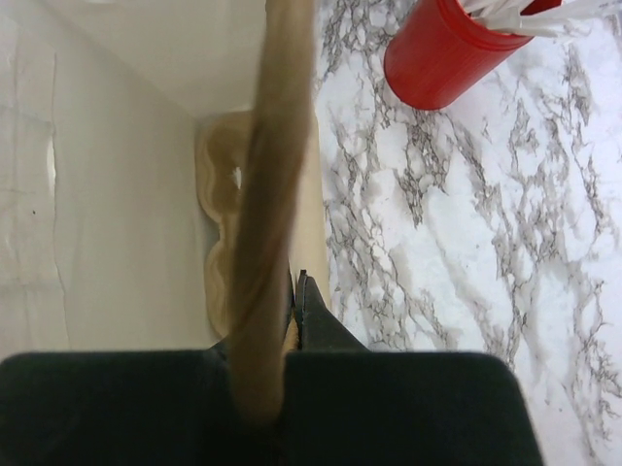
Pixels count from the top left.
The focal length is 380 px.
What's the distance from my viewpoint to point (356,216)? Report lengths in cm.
About 43.9 cm
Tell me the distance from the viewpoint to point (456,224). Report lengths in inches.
About 18.1 in
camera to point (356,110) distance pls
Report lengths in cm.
About 44.7 cm
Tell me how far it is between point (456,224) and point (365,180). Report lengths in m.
About 0.123 m
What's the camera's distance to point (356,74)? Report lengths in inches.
About 17.7 in
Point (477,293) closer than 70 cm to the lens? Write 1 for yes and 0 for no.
1
